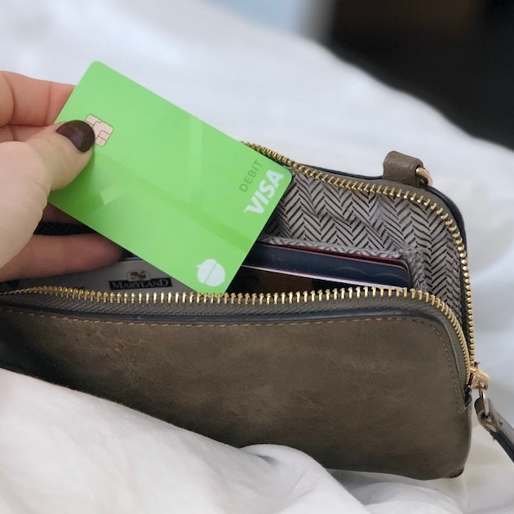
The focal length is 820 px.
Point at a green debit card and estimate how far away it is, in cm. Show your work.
Location: (167, 182)
Opposite edges: (69, 99), (248, 250)
Apparent span = √((248 - 69)² + (250 - 99)²) = 234 px
True span ≈ 8.8 cm
Distance = focal length · true span / apparent span = 820 · 8.8 / 234 = 30.8 cm
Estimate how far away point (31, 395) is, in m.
0.283
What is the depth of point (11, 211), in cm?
28.3
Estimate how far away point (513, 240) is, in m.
0.380
